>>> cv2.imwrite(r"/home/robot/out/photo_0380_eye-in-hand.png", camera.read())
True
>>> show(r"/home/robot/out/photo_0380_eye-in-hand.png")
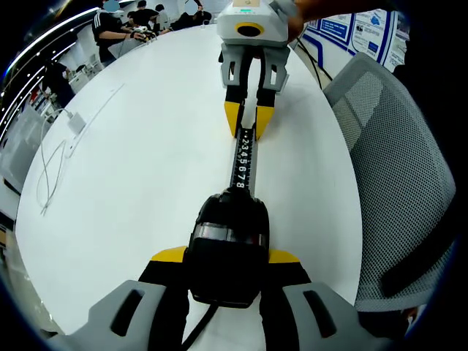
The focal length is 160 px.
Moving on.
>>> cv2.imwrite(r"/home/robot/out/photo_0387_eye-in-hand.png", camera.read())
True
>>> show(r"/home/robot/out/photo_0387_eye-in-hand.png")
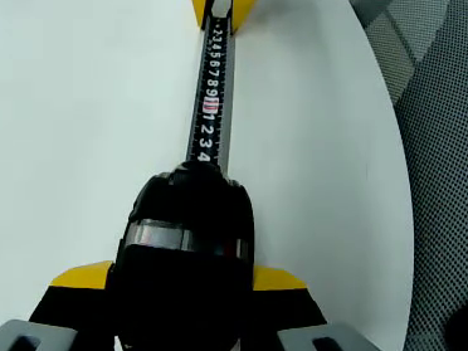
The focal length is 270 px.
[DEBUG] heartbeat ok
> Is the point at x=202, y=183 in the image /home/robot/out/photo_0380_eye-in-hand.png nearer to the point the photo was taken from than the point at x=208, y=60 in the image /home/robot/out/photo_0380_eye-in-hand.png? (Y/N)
Y
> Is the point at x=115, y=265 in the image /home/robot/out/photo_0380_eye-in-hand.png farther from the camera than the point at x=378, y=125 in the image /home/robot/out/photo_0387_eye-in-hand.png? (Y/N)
N
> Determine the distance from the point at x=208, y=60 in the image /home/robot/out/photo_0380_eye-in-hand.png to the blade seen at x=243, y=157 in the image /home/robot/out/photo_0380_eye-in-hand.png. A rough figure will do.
0.38 m
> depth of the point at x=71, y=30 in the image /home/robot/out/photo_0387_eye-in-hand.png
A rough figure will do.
0.21 m
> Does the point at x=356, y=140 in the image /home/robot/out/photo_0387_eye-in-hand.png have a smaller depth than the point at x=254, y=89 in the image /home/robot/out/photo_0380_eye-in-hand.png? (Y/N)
Y
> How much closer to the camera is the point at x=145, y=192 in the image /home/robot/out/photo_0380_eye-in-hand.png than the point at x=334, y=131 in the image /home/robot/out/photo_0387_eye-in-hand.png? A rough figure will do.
0.03 m
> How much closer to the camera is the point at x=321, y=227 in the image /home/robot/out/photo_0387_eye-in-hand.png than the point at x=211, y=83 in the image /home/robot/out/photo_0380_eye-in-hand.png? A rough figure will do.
0.11 m
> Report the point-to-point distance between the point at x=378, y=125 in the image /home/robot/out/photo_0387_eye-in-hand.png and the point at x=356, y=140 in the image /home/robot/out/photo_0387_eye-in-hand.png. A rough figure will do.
0.03 m
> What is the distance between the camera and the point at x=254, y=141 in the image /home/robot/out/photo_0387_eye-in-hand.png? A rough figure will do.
0.19 m
